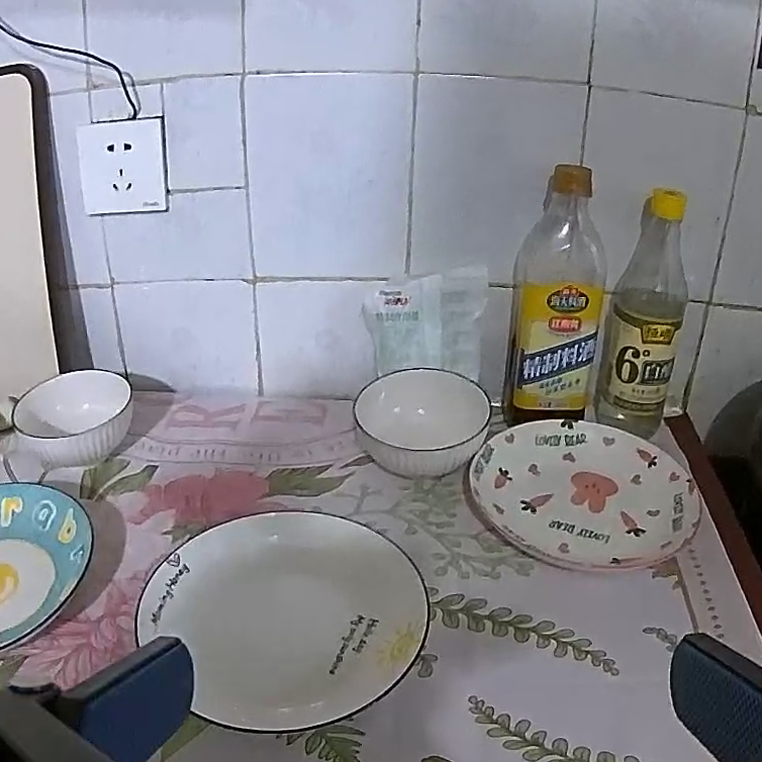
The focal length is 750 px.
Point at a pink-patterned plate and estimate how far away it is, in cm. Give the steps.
Location: (589, 496)
Opposite edges: (472, 463), (694, 528)
Apparent size = sqrt((694 - 472)^2 + (528 - 463)^2) = 231 px
Actual size ≈ 20.0 cm
Depth = focal length * actual size / apparent size = 750 * 20.0 / 231 = 64.9 cm
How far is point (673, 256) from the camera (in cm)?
65.7
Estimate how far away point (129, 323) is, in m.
0.73
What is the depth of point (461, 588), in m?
0.57
